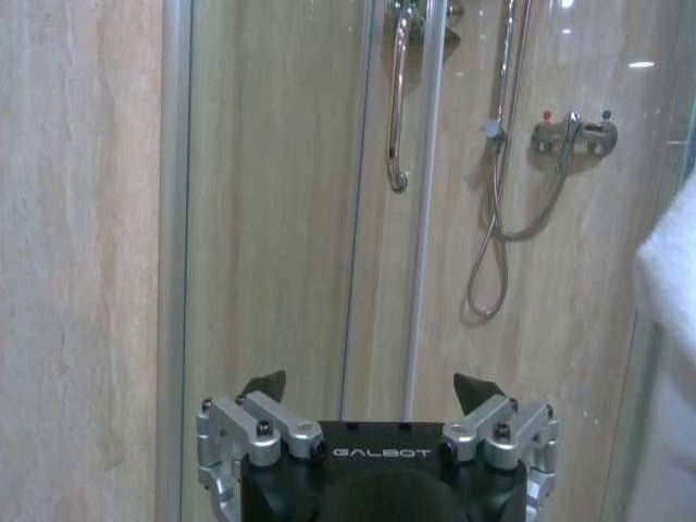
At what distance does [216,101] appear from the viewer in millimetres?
695

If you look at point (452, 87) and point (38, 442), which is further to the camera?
point (452, 87)

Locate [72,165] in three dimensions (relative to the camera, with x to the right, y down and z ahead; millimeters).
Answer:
(-433, -116, 545)

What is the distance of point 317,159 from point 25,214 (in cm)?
61.1

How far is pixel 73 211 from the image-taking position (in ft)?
1.821

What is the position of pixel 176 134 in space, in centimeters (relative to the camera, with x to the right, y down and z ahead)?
(-32.1, -18.0, 64.4)

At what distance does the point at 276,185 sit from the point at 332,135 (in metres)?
0.231

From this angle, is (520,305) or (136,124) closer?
(136,124)

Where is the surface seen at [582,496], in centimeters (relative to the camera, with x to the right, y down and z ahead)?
(64.8, 48.9, 99.9)

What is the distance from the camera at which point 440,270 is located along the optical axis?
119.1 centimetres

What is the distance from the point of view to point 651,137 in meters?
0.921

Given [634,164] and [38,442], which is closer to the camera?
[38,442]

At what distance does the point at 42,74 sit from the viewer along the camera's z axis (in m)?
0.505

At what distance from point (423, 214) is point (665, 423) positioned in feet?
2.891

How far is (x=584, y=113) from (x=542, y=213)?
0.231 m

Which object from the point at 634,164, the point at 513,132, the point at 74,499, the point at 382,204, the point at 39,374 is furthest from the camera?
the point at 382,204

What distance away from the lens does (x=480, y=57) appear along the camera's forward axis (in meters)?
1.126

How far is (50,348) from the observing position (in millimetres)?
557

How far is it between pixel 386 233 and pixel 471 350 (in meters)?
0.418

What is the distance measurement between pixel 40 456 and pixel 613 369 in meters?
1.267

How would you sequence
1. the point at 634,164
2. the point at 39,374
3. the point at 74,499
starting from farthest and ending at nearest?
the point at 634,164
the point at 74,499
the point at 39,374

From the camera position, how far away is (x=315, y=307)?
1.048 m

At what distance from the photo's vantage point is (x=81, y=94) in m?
0.540
